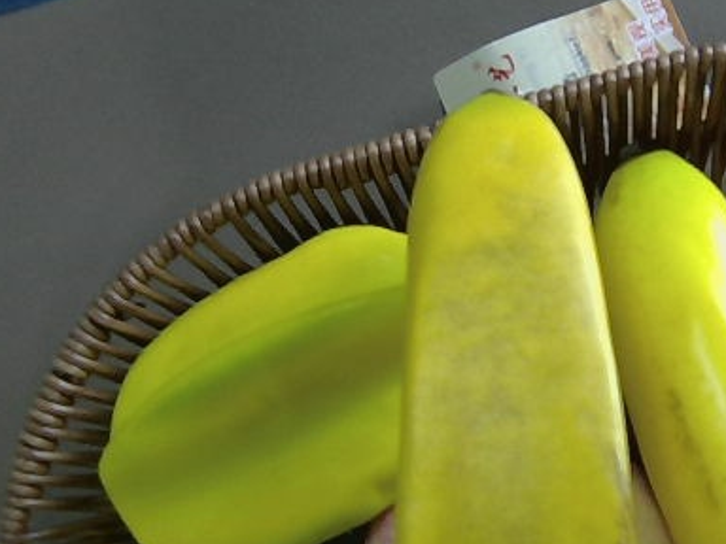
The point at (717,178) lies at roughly 22.7 centimetres from the camera.
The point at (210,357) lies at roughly 19.4 centimetres from the camera.
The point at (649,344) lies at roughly 18.0 centimetres from the camera.
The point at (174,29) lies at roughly 27.8 centimetres from the camera.
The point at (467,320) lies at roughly 12.0 centimetres from the camera.
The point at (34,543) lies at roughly 23.7 centimetres from the camera.
